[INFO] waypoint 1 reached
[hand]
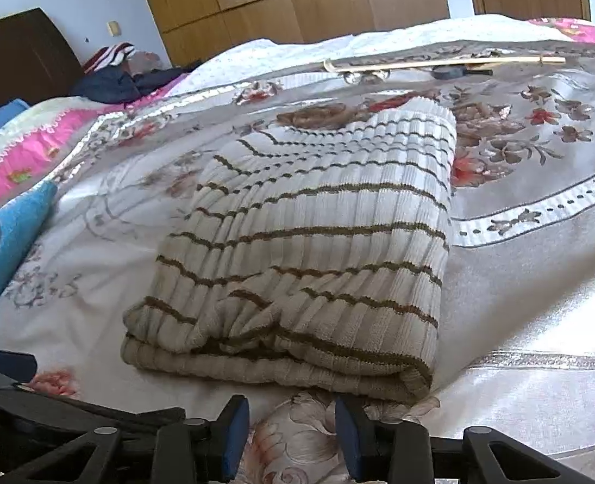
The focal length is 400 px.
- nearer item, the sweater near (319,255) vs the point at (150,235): sweater near (319,255)
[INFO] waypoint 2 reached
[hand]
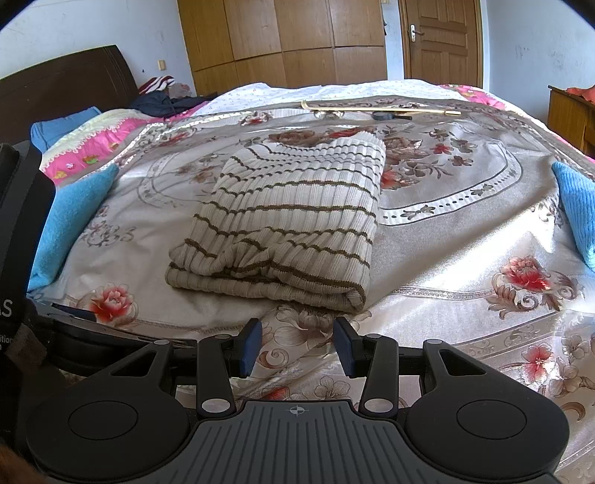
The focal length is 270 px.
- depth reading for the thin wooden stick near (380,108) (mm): 689
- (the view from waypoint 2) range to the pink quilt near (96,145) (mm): 739
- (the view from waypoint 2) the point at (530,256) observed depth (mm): 196
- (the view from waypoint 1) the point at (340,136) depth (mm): 363
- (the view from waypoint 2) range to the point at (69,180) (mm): 585
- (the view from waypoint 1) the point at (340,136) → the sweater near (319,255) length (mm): 178
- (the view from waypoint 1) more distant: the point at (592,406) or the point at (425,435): point at (592,406)
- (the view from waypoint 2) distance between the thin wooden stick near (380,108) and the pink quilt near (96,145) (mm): 950
